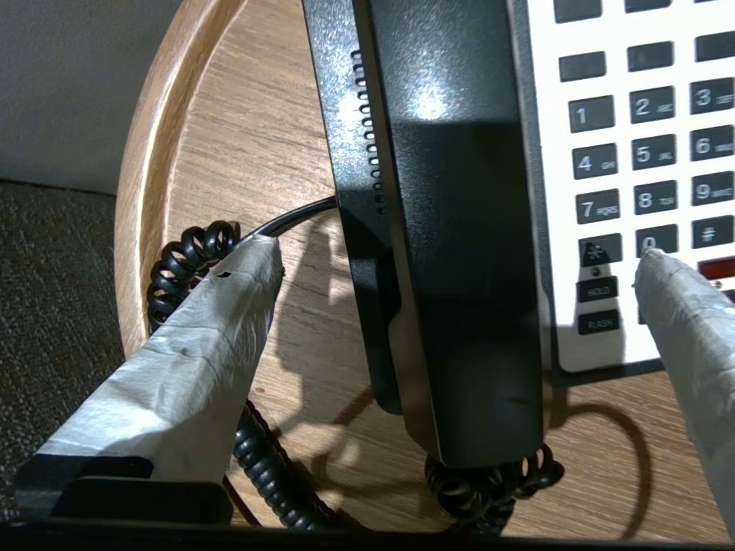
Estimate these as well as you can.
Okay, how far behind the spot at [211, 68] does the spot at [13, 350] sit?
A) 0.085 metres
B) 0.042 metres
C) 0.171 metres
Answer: C
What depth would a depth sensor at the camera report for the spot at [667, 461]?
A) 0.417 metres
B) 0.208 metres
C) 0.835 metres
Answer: B
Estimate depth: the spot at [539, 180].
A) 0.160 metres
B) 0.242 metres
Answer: A
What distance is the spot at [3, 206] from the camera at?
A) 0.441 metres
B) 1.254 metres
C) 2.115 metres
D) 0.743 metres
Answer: A
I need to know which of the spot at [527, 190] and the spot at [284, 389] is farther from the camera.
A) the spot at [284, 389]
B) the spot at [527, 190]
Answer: A
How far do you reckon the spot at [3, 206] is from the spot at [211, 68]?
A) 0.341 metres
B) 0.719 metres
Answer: A
